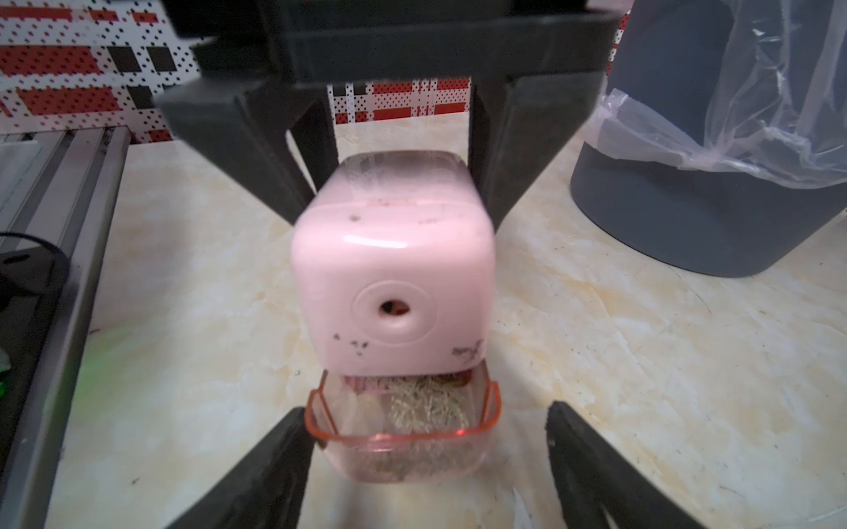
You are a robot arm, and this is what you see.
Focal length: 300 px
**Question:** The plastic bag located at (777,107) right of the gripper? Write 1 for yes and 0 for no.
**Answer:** 1

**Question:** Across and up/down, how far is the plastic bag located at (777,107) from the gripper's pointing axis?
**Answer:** Right by 18.9cm, then up by 8.6cm.

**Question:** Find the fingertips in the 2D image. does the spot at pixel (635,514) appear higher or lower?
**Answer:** Lower.

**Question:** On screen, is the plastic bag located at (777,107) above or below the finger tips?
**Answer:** Above.

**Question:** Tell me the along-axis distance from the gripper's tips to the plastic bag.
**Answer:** Approx. 11.7cm.

